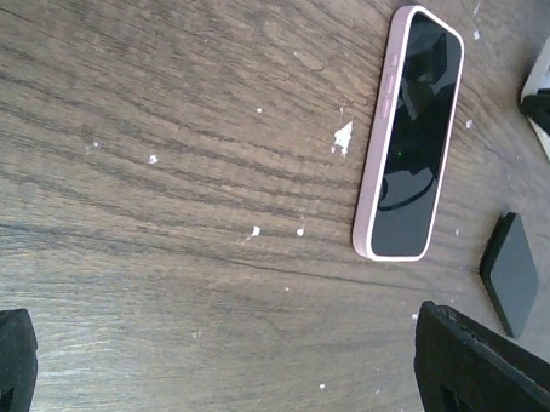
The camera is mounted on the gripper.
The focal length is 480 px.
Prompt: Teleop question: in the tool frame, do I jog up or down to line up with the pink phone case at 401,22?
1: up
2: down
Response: 1

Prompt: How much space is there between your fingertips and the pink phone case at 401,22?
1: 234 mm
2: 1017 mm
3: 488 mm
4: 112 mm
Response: 1

